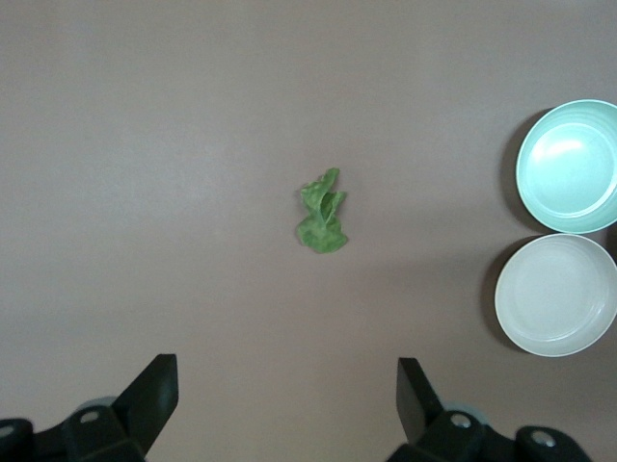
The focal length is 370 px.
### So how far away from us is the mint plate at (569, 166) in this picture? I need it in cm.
57.0cm

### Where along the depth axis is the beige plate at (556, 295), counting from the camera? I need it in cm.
59.4cm

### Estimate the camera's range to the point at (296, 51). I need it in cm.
55.0cm

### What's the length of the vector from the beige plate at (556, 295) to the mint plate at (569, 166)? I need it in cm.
20.6cm

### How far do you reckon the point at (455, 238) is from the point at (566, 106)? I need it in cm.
24.8cm

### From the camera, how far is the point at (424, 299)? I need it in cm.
59.9cm

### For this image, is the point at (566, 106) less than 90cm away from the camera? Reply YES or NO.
YES

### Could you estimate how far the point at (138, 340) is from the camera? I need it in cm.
59.9cm

